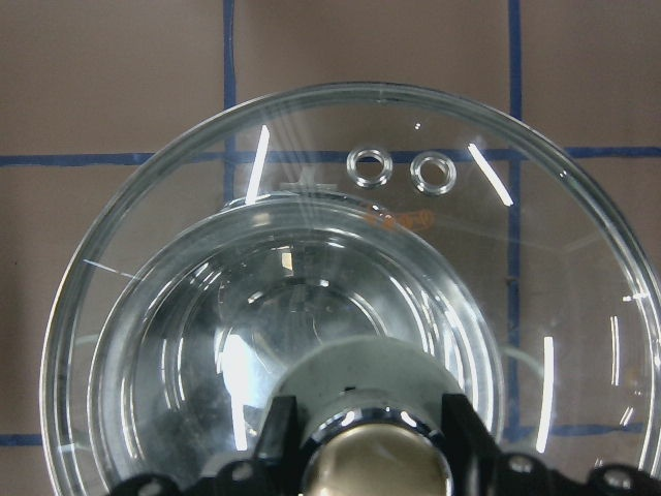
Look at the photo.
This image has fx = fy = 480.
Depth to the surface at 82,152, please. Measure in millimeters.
Estimated at 403 mm.
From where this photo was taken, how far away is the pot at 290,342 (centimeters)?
Around 29 cm.
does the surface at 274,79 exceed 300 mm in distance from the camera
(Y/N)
Y
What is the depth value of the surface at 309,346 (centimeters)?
Somewhere near 29 cm.
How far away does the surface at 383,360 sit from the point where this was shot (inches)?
Roughly 6 in.
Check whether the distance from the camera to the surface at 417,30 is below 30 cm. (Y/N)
N
